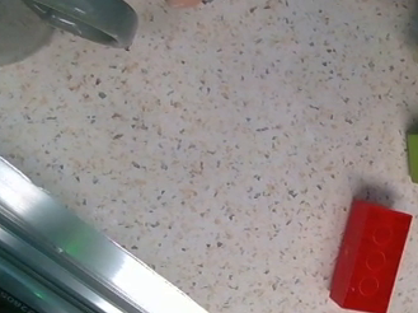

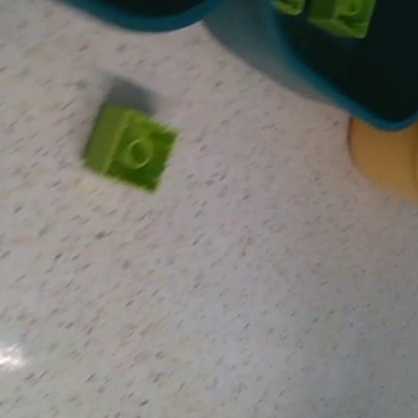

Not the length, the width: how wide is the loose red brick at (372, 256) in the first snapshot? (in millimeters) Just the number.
38
